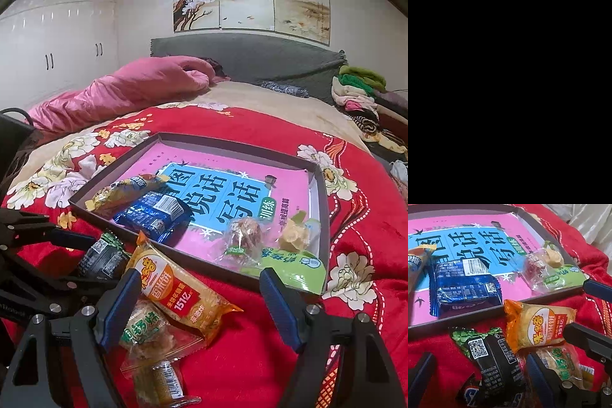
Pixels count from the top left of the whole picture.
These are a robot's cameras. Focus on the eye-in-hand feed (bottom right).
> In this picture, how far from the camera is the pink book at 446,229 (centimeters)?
Close to 20.2 centimeters.
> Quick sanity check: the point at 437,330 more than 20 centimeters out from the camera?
no
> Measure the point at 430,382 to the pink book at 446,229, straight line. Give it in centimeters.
21.9 centimeters
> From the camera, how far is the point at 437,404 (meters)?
Its depth is about 0.088 meters.
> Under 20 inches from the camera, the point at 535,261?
yes
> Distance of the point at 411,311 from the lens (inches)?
Looks like 4.7 inches.
